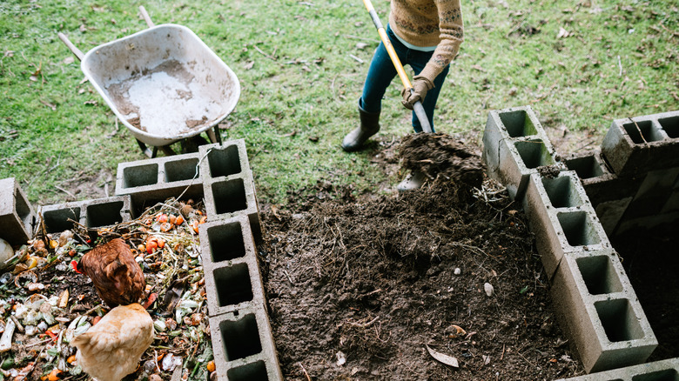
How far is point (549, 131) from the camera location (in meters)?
5.62

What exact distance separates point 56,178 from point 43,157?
1.28ft

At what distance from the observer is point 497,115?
3932 millimetres

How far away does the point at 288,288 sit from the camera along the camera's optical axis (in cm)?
339

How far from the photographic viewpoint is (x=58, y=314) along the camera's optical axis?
10.5 ft

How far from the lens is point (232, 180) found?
357cm

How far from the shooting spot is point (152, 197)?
12.6ft

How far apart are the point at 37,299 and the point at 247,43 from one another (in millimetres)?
4623

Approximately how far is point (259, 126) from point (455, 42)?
111 inches

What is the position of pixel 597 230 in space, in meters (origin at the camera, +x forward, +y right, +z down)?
(3.17, 1.77, 0.28)

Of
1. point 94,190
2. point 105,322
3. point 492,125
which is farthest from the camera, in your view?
point 94,190

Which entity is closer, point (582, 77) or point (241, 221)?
point (241, 221)

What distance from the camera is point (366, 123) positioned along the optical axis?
5.14 meters

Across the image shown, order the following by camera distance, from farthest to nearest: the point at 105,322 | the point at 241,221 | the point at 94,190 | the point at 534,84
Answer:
the point at 534,84 > the point at 94,190 > the point at 241,221 > the point at 105,322

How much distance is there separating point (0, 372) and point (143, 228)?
1266 mm

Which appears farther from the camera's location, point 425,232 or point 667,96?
point 667,96

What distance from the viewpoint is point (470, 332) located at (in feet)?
10.5

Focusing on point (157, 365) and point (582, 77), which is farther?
point (582, 77)

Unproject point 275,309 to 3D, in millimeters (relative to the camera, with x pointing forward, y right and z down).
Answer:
(3252, -450, 836)

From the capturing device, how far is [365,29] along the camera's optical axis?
275 inches

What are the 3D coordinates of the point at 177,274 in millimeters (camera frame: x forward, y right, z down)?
(3406, -1197, 619)

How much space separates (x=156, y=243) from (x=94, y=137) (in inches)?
107

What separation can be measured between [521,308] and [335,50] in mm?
4623
